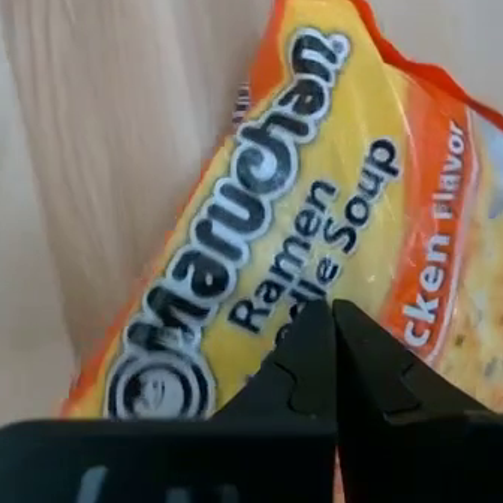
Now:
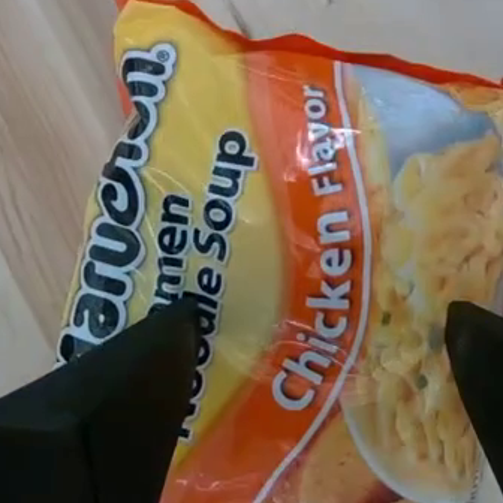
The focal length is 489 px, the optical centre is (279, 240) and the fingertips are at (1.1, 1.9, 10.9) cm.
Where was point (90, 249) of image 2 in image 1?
[209, 206]
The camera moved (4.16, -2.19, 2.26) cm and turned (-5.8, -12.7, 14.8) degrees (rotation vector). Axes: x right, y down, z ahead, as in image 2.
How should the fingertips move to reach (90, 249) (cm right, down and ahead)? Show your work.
Same point in image 1: (209, 206)
Lens distortion: small
Without the rotation = (209, 206) rotated by (5.8, 12.7, -14.8) degrees = (304, 162)
Disparity in x = 304 - 90 = 214 px
Pixels from centre = 304 - 279 = 25 px
Depth = (focal length · move right - pixels from centre · move ahead) / disparity = (489 · 4.16 - 25 · 2.26) / 214 = (2034.24 - 56.5) / 214 = 1977.74 / 214 = 9.2 cm
Right of the camera = (x - centre x) · depth / focal length = (90 - 279) · 9.2 / 489 = -3.6 cm
Down from the camera = (y - centre y) · depth / focal length = (249 - 240) · 9.2 / 489 = 0.2 cm
Offset = (right, down, depth) - fingertips = (-3.6, 0.2, 9.2) - (1.1, 1.9, 10.9) = (-4.7, -1.7, -1.7) cm
Between the fingers? no
